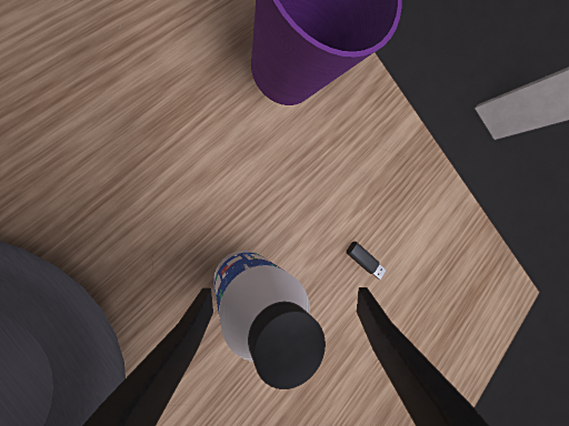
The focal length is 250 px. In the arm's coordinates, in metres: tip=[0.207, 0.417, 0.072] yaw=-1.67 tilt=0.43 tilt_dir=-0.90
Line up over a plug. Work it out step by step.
Plug: pixel (366, 260)
Where the gripper would land: (271, 287)
Gap right in the image ≈ 0.113 m
Gap up in the image ≈ 0.000 m
Image right, in the arm's axes = (cos(yaw), sin(yaw)) = (cos(-1.67), sin(-1.67)) = (-0.099, -0.995)
Image up, in the arm's axes = (-sin(yaw), cos(yaw)) = (0.995, -0.099)
Move = gap right * image right + gap up * image up = 0.113 * (-0.099, -0.995) + 0.000 * (0.995, -0.099) = (-0.011, -0.112) m
Goal = tip + move = (0.207, 0.417) + (-0.011, -0.112) = (0.196, 0.305) m
Length of the move = sqrt((-0.011)^2 + (-0.112)^2) = 0.113 m
Lined up before moving (within 0.02 m)? 0.113 >= 0.02, so no
